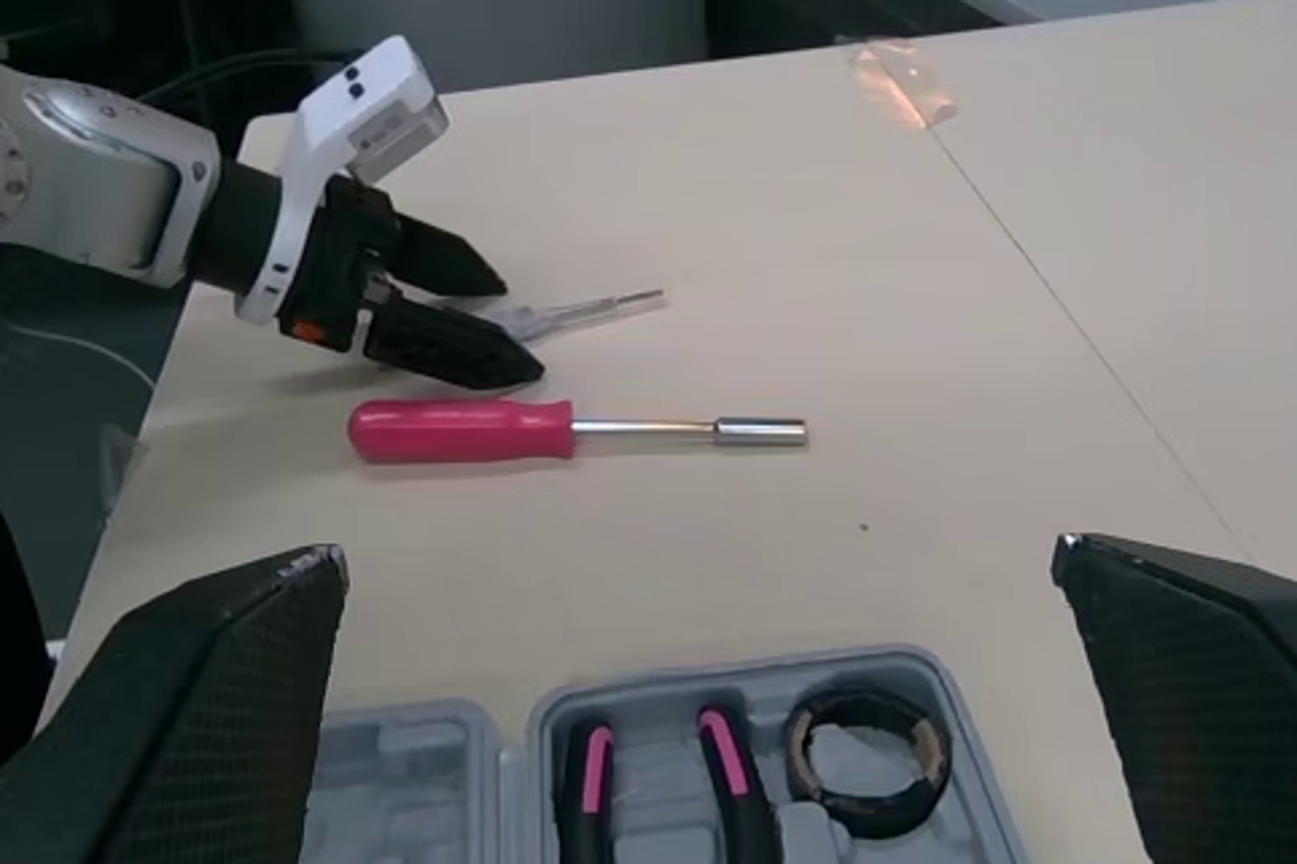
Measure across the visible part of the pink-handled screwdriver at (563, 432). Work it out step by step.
Real span ~ 17.8 cm
Endpoints: (351, 432), (805, 432)
Apparent span = 805 - 351 = 454 px
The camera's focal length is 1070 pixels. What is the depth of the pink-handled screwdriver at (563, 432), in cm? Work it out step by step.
Distance = focal length * real span / apparent span = 1070 * 17.8 / 454 = 42.0 cm
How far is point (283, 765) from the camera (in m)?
0.084
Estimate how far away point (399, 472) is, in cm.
42.0
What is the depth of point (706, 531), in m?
0.385
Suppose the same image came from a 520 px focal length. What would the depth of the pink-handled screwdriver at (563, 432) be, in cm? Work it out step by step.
Distance = focal length * real span / apparent span = 520 * 17.8 / 454 = 20.4 cm
